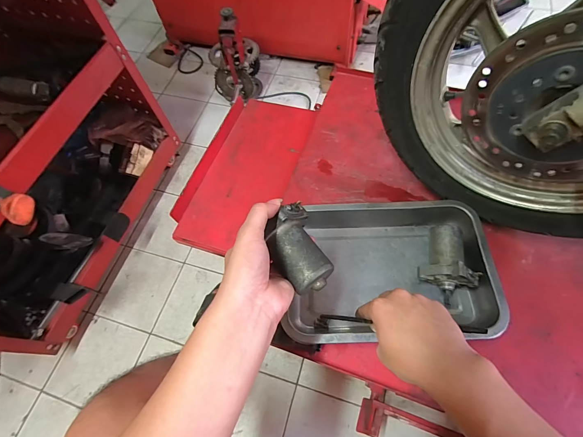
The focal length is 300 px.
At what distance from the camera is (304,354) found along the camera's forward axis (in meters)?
0.425

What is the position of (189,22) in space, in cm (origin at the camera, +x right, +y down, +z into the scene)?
(-39.6, -76.6, 121.2)

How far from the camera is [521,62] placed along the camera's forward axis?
305mm

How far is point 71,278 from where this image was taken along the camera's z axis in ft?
2.496

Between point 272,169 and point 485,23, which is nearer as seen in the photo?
point 485,23

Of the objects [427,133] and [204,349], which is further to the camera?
[427,133]

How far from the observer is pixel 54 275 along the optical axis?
0.762 meters

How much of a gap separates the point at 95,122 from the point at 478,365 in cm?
100.4

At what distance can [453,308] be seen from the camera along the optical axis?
1.475ft

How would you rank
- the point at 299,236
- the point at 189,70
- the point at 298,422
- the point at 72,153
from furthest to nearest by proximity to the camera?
the point at 189,70 > the point at 72,153 > the point at 298,422 > the point at 299,236

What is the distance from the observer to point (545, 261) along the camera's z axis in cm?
47.3

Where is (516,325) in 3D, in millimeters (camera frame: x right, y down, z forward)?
(328, 156, 433)

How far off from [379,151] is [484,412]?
454 millimetres

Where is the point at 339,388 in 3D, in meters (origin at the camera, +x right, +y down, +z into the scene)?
(0.112, 0.393, 0.691)

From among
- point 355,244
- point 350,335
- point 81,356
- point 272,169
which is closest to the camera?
point 350,335

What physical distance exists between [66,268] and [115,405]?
2.024ft

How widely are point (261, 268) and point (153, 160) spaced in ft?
2.549

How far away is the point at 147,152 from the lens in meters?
0.895

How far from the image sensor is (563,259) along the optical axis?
470mm

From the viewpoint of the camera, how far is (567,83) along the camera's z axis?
292mm

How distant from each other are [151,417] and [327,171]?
0.461 metres

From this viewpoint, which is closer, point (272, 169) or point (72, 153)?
point (272, 169)

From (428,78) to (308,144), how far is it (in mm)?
264
